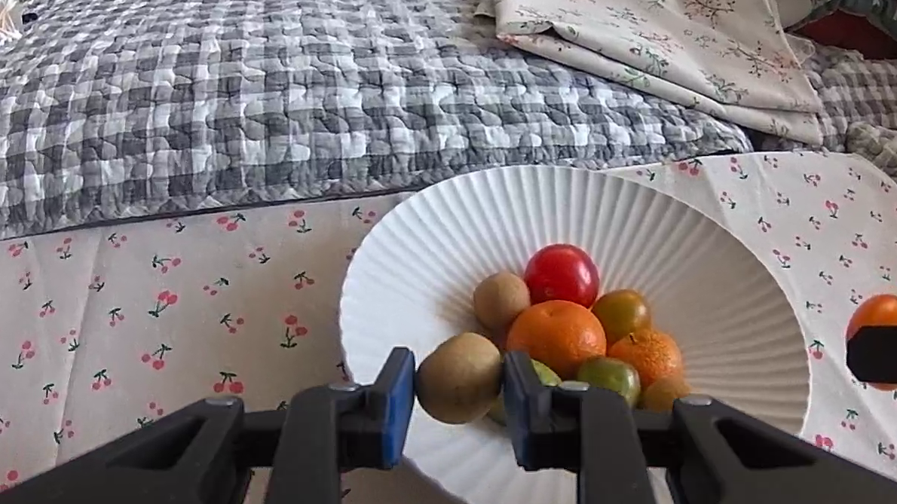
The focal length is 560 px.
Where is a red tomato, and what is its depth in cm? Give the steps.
Pixel: (561, 274)
Endpoints: (524, 271), (599, 277)
Apparent size = sqrt((599 - 524)^2 + (277 - 271)^2) = 75 px
Real size: about 3.6 cm
Distance from the camera = focal length * real size / apparent size = 560 * 3.6 / 75 = 26.9 cm
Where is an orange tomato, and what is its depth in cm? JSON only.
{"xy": [881, 317], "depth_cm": 14.2}
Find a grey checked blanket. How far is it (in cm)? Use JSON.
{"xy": [240, 99], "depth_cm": 33.1}
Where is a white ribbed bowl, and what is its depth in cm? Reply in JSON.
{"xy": [716, 250], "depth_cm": 28.2}
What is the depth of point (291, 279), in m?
0.286
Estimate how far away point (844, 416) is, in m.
0.238
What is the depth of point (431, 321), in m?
0.248
